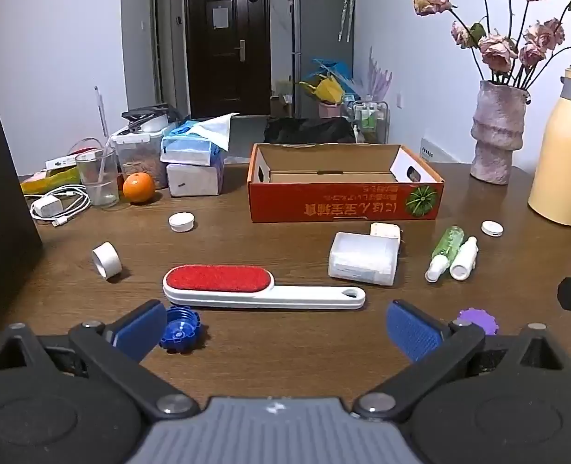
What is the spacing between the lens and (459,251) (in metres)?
0.442

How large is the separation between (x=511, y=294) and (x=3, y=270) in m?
0.709

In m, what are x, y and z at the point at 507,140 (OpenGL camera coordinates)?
(0.504, 0.200, -0.647)

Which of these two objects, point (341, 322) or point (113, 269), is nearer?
point (341, 322)

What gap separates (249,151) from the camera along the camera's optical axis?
10.939ft

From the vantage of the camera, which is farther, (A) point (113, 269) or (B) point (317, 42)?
(B) point (317, 42)

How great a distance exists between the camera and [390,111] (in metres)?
2.110

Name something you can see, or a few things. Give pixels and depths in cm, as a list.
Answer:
- red-padded lint brush (251, 286): 37.8 cm
- wooden table (279, 353): 33.1 cm
- blue cap (180, 330): 34.1 cm

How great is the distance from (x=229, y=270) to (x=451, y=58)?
1.435 metres

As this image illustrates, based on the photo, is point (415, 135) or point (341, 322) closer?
point (341, 322)

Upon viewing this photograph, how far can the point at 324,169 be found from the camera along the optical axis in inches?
29.43

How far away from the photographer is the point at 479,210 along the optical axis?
0.599 metres

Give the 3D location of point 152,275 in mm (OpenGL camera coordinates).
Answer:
(-177, -59, -437)

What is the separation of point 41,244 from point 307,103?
2915mm

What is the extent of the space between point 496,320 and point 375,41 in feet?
7.958

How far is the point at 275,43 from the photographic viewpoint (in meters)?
4.259

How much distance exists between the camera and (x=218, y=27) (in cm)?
407.5

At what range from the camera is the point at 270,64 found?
4.410 m
